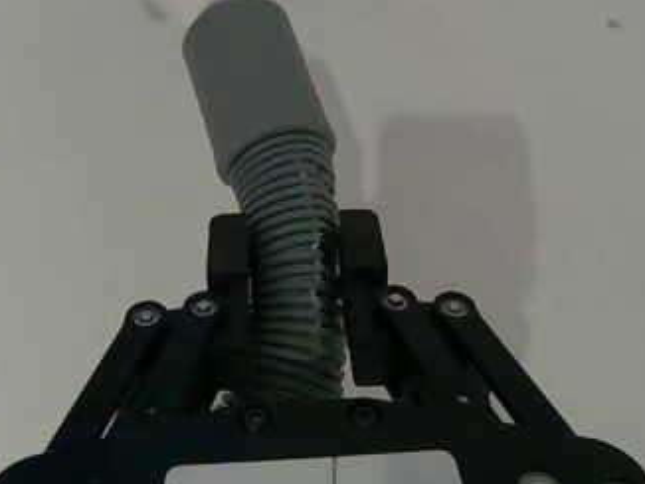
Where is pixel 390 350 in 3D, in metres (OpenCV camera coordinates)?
(0.013, 0.021, 0.154)

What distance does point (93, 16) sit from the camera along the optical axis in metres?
0.296

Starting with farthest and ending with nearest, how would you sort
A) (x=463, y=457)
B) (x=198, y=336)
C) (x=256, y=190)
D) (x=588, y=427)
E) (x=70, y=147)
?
(x=70, y=147)
(x=588, y=427)
(x=256, y=190)
(x=198, y=336)
(x=463, y=457)

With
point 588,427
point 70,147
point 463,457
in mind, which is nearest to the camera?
point 463,457

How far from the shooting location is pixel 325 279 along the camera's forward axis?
6.53 inches

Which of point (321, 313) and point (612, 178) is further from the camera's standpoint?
point (612, 178)

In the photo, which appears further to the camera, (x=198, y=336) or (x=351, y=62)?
(x=351, y=62)

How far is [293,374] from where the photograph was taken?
15.7 centimetres

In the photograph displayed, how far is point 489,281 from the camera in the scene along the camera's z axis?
0.249 meters

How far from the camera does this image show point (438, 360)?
0.145 metres

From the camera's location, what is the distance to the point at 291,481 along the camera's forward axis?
111mm

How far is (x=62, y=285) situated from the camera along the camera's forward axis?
252 mm

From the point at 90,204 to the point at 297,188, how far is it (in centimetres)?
12.0

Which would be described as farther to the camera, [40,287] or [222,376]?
[40,287]

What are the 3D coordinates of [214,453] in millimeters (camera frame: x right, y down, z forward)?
(-16, 30, 115)

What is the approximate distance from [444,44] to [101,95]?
0.420 ft

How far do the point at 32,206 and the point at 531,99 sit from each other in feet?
0.582

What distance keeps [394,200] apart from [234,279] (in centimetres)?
11.1

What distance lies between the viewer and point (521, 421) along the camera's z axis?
131 millimetres

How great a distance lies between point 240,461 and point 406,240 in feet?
0.492

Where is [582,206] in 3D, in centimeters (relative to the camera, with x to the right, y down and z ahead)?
(8.3, -1.2, 25.7)

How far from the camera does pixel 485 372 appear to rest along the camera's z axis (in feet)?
0.471

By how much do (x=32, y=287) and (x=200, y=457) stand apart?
15.8cm
